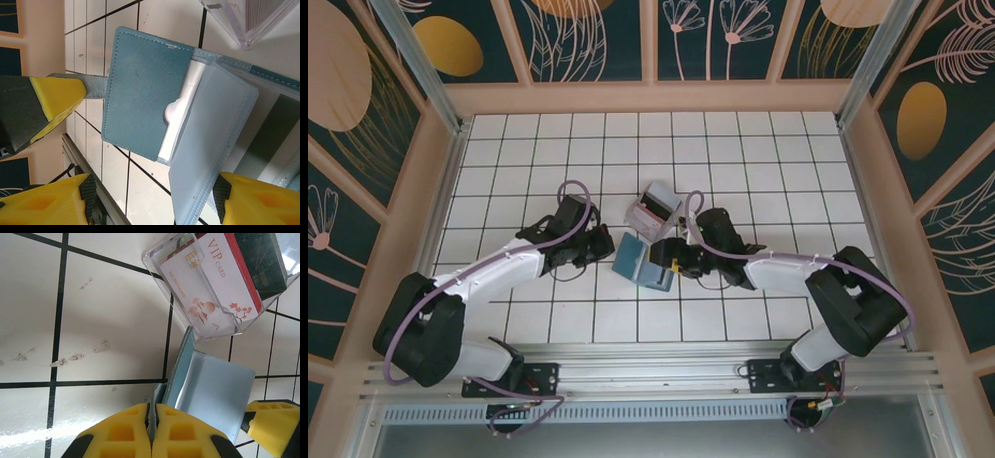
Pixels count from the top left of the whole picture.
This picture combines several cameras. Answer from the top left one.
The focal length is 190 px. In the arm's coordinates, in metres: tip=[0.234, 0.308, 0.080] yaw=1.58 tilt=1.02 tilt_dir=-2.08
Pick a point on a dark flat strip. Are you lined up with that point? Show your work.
Dark flat strip: pixel (272, 131)
Going straight down, the gripper lands at: (187, 172)
Gap right in the picture ≈ 0.028 m
Gap up in the picture ≈ 0.023 m
Picture right, in the arm's axes = (cos(yaw), sin(yaw)) = (cos(1.58), sin(1.58)) = (-0.009, 1.000)
Picture up, in the arm's axes = (-sin(yaw), cos(yaw)) = (-1.000, -0.009)
Move = gap right × picture right + gap up × picture up = 0.028 × (-0.009, 1.000) + 0.023 × (-1.000, -0.009) = (-0.023, 0.028) m
Target = tip + move = (0.234, 0.308) + (-0.023, 0.028) = (0.211, 0.336) m
Distance to move = √((-0.023)² + 0.028²) = 0.036 m
Lined up (within 0.02 m)? 0.036 ≥ 0.02, so no
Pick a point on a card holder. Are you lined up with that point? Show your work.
Card holder: pixel (145, 107)
Going straight down, the gripper lands at: (187, 172)
Gap right in the picture ≈ -0.050 m
Gap up in the picture ≈ 0.038 m
Picture right, in the arm's axes = (cos(yaw), sin(yaw)) = (cos(1.58), sin(1.58)) = (-0.009, 1.000)
Picture up, in the arm's axes = (-sin(yaw), cos(yaw)) = (-1.000, -0.009)
Move = gap right × picture right + gap up × picture up = -0.050 × (-0.009, 1.000) + 0.038 × (-1.000, -0.009) = (-0.038, -0.050) m
Target = tip + move = (0.234, 0.308) + (-0.038, -0.050) = (0.196, 0.258) m
Distance to move = √((-0.038)² + (-0.050)²) = 0.063 m
Lined up (within 0.02 m)? 0.063 ≥ 0.02, so no
